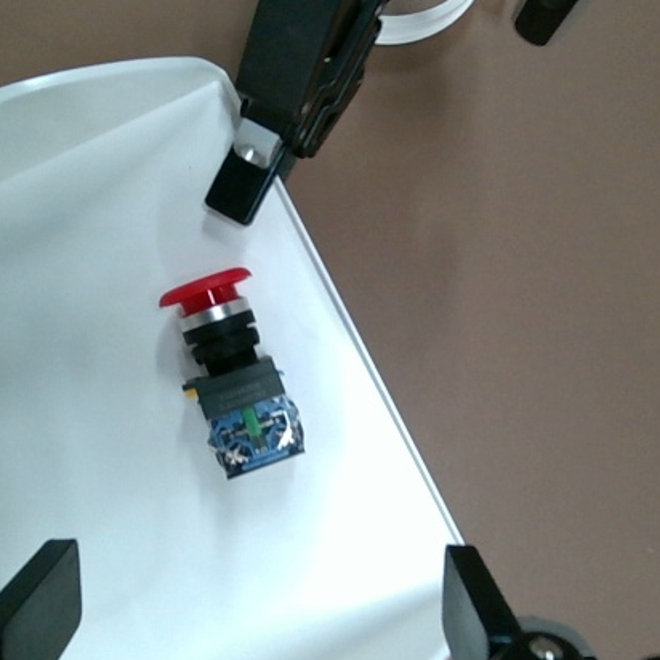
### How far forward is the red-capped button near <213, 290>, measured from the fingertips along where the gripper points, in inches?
3.5 in.

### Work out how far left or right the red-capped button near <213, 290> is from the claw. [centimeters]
2.6 cm left.

